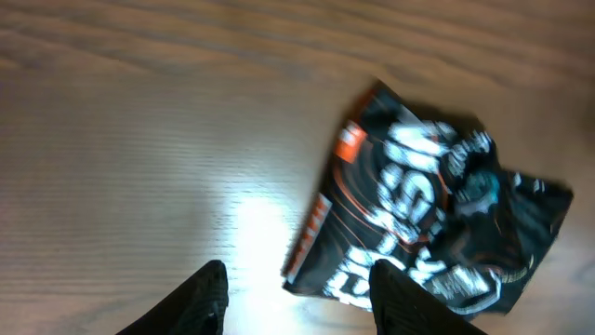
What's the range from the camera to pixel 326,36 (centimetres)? Approx. 21.0 centimetres
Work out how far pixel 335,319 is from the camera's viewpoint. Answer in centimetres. Approx. 30.9 centimetres
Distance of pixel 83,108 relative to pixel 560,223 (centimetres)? Approx. 40.8 centimetres
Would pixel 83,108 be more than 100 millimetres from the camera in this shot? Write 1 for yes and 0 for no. 1
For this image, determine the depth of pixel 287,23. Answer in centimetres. Approx. 20.3 centimetres
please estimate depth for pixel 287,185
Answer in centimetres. Approx. 24.5 centimetres
